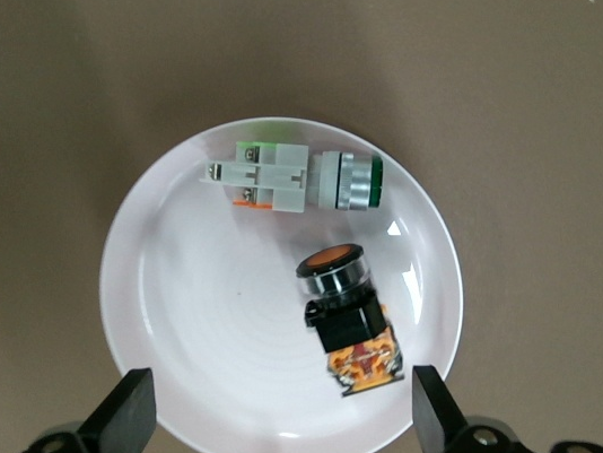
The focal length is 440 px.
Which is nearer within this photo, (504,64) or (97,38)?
(504,64)

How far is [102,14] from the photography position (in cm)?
22.8

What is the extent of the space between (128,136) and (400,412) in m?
0.205

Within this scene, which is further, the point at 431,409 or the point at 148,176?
the point at 148,176

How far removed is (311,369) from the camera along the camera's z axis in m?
0.239

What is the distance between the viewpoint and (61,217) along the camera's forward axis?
0.808ft

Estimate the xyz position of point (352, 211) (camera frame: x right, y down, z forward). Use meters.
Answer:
(0.026, -0.008, 0.225)

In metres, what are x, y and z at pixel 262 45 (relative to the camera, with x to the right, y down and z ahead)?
(-0.020, -0.092, 0.220)

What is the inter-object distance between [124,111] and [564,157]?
0.745 ft

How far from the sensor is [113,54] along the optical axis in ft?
0.754

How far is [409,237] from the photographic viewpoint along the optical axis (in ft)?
0.722

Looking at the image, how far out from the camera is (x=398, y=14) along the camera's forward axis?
210 millimetres

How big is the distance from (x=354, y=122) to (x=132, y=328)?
0.531ft

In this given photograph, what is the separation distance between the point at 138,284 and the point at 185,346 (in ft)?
0.143

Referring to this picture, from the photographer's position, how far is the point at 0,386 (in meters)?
0.266

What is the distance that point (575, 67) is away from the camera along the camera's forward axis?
204 millimetres

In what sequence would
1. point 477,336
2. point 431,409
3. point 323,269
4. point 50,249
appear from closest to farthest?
point 431,409 → point 323,269 → point 477,336 → point 50,249

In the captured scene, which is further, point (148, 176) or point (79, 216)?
point (79, 216)

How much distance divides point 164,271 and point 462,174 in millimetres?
166

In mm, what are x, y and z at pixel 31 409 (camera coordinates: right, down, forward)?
(-161, 109, 265)

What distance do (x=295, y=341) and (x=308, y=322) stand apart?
33 millimetres

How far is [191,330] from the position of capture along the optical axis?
0.245 meters

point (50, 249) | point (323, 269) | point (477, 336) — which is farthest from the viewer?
point (50, 249)
